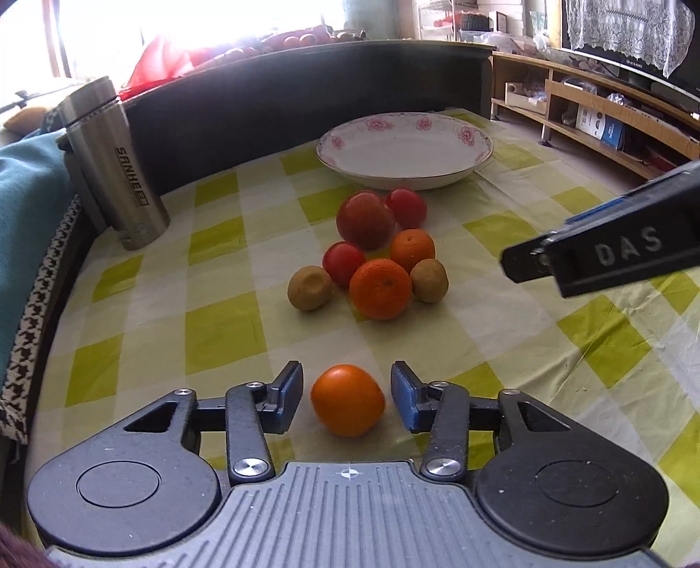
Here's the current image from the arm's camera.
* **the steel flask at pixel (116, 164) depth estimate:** 23.8 cm
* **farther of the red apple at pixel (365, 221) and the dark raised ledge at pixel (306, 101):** the dark raised ledge
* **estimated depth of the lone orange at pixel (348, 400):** 13.9 cm
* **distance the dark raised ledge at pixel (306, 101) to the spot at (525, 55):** 148.7 cm
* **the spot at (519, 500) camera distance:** 4.6 cm
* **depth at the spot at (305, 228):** 27.8 cm
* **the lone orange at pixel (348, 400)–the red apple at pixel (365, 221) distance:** 13.4 cm
